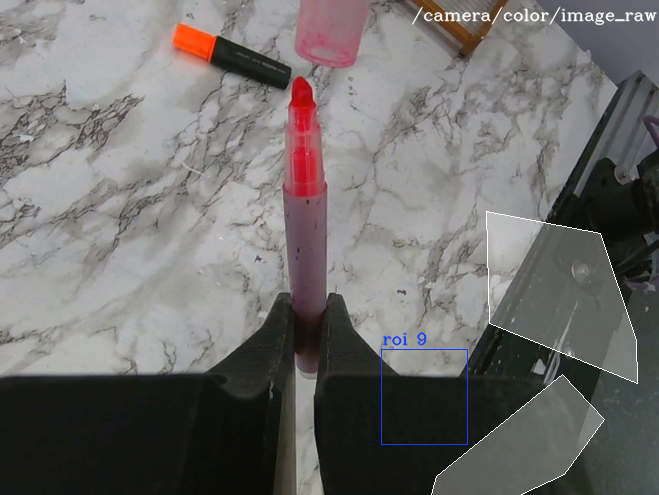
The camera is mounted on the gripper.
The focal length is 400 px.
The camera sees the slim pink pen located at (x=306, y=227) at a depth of 106 mm.
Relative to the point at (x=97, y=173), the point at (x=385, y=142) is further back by 110 mm.
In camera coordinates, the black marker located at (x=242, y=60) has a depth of 371 mm.
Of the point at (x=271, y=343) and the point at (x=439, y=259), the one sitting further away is the point at (x=439, y=259).
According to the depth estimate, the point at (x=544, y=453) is 30 mm from the camera.
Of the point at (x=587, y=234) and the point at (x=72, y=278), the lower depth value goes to the point at (x=72, y=278).
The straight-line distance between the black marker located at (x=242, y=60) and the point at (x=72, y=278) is 237 mm.
